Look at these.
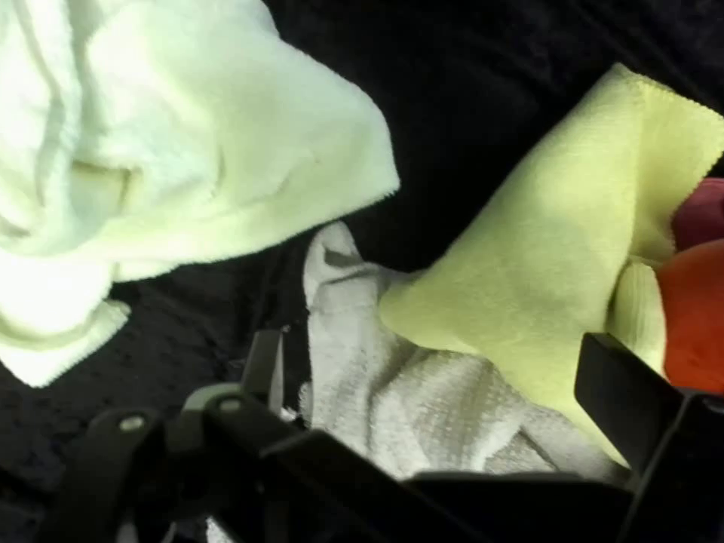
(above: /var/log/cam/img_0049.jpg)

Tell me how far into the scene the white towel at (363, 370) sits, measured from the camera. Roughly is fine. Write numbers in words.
Twenty-seven centimetres.
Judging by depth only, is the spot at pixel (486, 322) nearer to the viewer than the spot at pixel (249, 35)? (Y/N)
N.
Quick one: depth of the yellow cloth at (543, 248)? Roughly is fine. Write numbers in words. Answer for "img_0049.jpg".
Twenty-one centimetres.
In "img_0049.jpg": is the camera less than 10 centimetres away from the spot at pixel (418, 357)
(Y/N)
N.
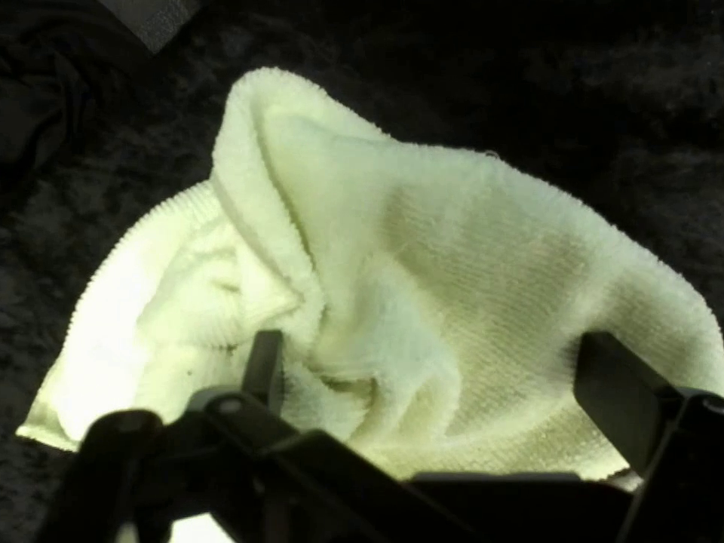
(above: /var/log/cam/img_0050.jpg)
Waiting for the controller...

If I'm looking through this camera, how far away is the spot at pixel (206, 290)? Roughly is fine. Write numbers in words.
Sixteen centimetres.
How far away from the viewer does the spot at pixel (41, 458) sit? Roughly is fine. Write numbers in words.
Twenty-four centimetres.
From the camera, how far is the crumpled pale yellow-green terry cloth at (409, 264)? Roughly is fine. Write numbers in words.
Fifteen centimetres.
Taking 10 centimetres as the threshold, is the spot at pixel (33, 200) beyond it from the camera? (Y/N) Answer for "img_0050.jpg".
Y.
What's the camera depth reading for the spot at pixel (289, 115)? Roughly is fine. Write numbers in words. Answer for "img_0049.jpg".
Nineteen centimetres.
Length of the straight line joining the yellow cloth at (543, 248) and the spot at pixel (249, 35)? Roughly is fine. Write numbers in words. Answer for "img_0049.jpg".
Thirteen centimetres.
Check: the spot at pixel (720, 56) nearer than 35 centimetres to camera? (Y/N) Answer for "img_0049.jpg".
Y.
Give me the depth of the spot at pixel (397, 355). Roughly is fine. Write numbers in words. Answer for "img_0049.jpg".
Twenty-six centimetres.
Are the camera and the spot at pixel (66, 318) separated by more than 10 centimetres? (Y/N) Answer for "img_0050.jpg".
Y.
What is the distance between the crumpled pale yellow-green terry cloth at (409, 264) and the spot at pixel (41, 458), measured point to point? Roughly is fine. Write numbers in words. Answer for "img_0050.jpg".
Twenty centimetres.
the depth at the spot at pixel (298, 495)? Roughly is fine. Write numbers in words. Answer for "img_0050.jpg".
Nine centimetres.
